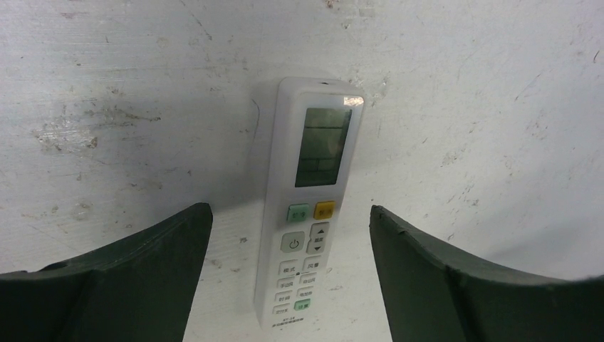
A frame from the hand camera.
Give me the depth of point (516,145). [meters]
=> 0.219 meters
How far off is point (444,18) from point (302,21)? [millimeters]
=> 73 millimeters
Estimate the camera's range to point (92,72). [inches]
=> 4.2 inches
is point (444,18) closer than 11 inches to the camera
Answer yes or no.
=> Yes
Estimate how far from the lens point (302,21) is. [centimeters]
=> 12.4 centimeters
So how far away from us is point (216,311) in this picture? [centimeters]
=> 19.1 centimeters
